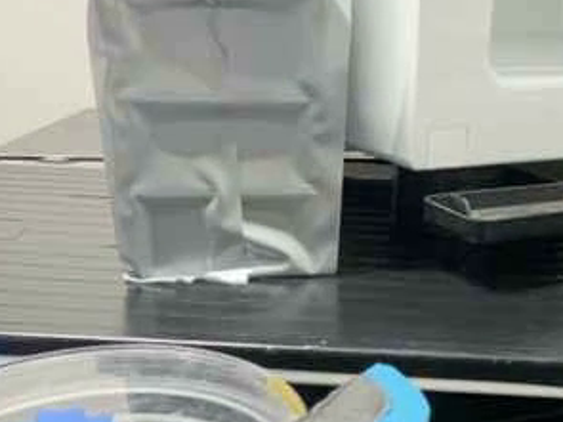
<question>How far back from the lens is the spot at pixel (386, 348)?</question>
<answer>27.0 centimeters</answer>
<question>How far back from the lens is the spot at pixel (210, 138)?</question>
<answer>32.5 centimeters</answer>
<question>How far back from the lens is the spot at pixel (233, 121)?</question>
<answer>32.3 centimeters</answer>
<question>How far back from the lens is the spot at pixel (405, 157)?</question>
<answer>33.8 centimeters</answer>
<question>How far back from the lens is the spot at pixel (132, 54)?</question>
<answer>31.7 centimeters</answer>
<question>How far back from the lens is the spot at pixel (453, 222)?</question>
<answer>31.7 centimeters</answer>
